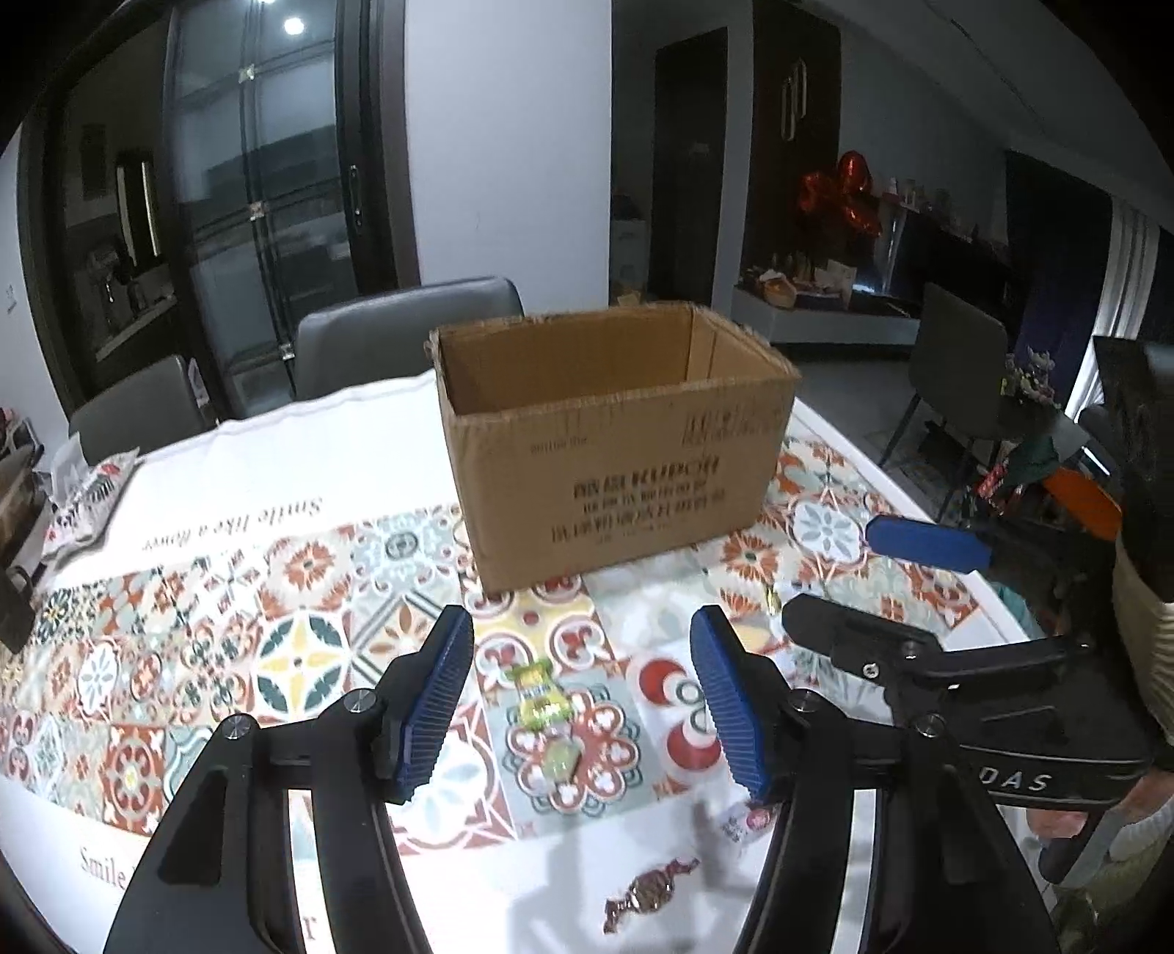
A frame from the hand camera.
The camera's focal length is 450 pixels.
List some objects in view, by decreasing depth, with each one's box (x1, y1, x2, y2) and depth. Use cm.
red balloon: [798, 171, 837, 214], 181.9 cm
red balloon: [837, 150, 873, 194], 179.0 cm
red balloon: [842, 195, 881, 238], 176.7 cm
gray chair: [294, 277, 523, 401], 60.8 cm
green wrapped candy: [506, 658, 574, 731], 25.1 cm
cardboard box: [431, 304, 800, 592], 25.0 cm
green wrapped candy: [542, 738, 581, 784], 23.3 cm

